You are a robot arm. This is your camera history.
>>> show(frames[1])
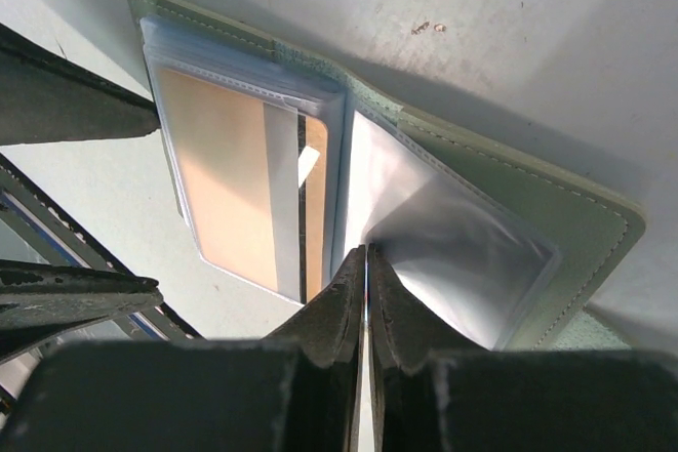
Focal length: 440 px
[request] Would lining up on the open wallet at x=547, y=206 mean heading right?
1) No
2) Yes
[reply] 2) Yes
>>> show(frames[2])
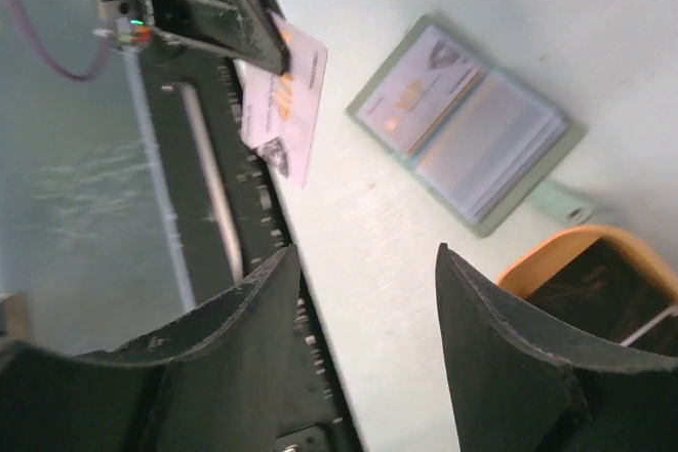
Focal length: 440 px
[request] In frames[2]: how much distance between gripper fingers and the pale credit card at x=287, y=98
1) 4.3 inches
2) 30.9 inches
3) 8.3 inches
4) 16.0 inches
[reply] 1) 4.3 inches
